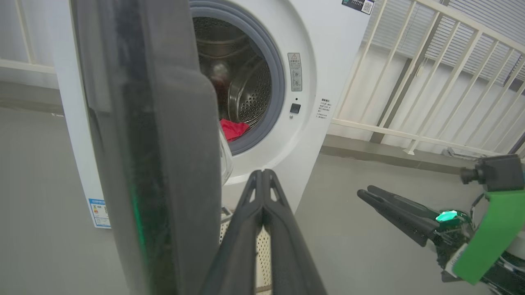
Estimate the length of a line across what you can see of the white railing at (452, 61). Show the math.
Real size ≈ 86.4 cm
Opposite edges: (422, 141), (470, 18)
Size in the image = √((470 − 422)² + (141 − 18)²) = 132 px
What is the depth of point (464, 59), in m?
1.280
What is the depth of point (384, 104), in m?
1.521
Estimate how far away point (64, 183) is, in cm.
70.8
